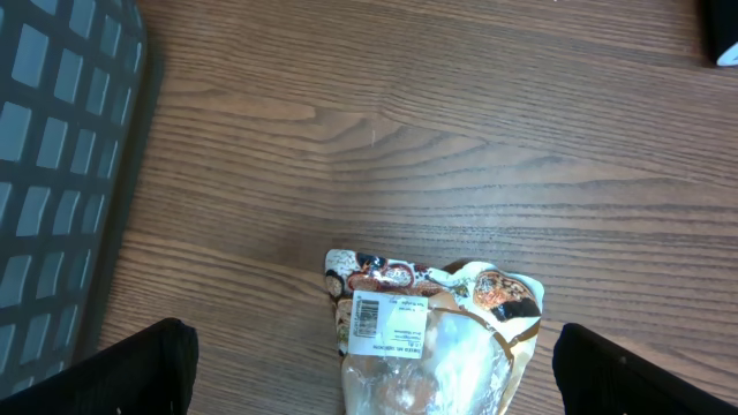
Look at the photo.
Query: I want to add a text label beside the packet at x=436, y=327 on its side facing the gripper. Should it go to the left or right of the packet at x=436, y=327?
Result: left
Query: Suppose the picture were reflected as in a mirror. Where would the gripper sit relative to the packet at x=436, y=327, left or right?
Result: right
